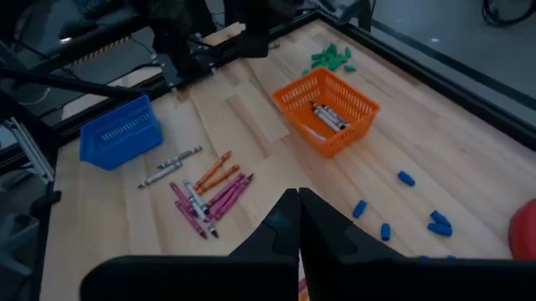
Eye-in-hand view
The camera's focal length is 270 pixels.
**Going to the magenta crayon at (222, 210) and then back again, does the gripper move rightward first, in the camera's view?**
no

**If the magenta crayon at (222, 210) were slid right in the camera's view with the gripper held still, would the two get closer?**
yes

